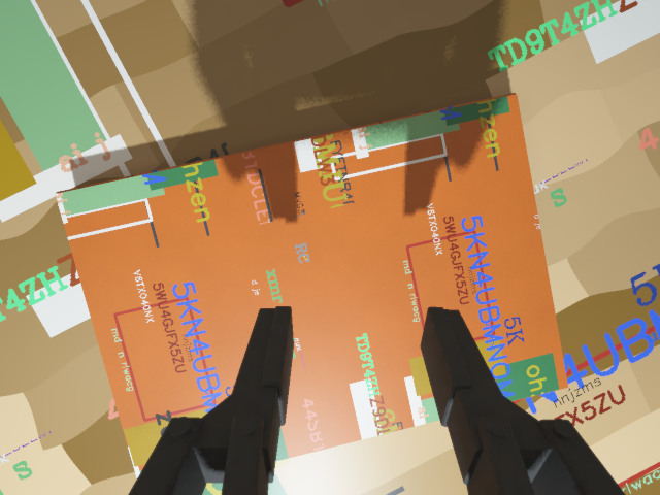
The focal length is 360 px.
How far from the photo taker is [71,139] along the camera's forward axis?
17.3 cm

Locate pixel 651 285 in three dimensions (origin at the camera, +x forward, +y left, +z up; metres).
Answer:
(0.197, -0.173, -0.020)

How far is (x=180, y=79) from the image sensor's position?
0.17 meters

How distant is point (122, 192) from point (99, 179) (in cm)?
2.5

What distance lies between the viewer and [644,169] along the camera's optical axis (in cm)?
19.2

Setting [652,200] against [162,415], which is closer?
[162,415]

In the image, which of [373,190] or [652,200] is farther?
[652,200]

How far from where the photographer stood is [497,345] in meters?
0.18

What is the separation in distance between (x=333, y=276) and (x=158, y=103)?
11.8 centimetres

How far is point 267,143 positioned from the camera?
179 millimetres

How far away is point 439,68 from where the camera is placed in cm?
18.1

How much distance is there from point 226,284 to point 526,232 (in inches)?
5.65

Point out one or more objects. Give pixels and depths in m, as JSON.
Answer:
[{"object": "book", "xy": [326, 258], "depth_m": 0.169}]

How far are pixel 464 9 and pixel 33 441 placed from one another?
304 millimetres

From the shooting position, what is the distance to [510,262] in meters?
0.17

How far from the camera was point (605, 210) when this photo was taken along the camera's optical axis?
192 millimetres

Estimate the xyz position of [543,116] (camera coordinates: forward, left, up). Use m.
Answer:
(0.186, -0.109, 0.067)
